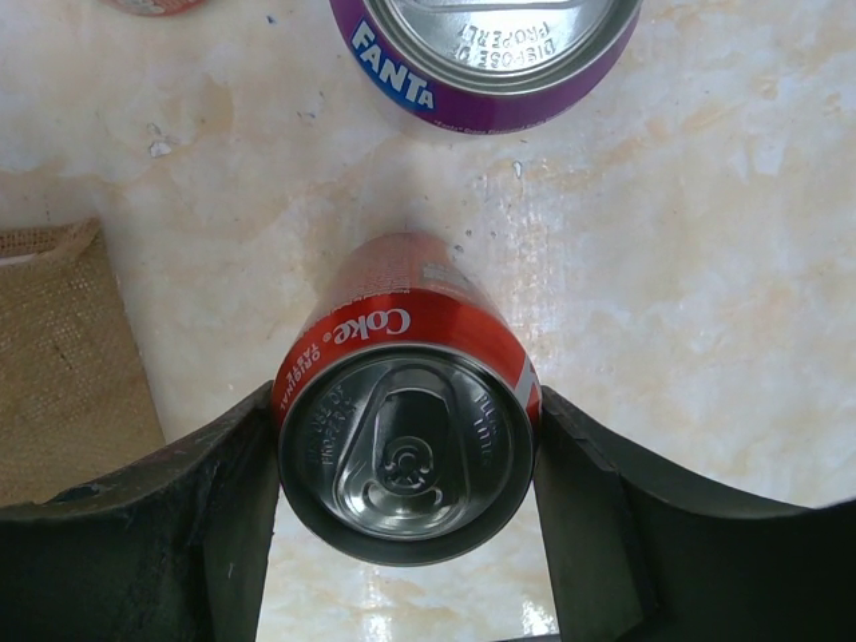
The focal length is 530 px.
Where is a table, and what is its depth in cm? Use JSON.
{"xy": [696, 269], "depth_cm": 22.6}
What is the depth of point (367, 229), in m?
0.213
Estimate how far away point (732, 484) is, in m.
0.261
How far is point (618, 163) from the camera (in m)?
0.211
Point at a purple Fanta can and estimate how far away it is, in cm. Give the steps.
Position in the image: (490, 54)
Endpoints: (361, 66), (610, 66)
Span in pixels = 610 - 361 = 249 px
Real span: about 4.8 cm
Depth = focal length * real span / span in pixels = 530 * 4.8 / 249 = 10.2 cm
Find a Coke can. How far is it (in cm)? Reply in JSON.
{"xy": [408, 462], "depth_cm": 11.2}
